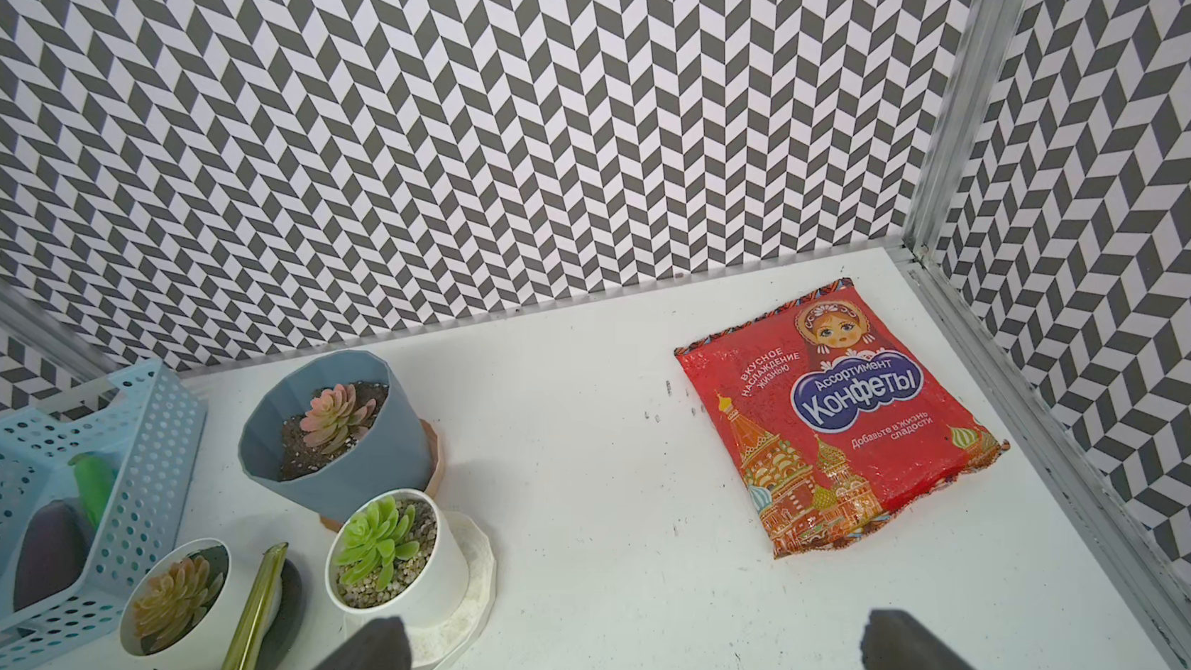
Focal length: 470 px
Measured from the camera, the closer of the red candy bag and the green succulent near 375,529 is the green succulent.
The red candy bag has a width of 0.193 m.
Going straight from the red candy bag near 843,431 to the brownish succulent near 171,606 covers 0.588 m.
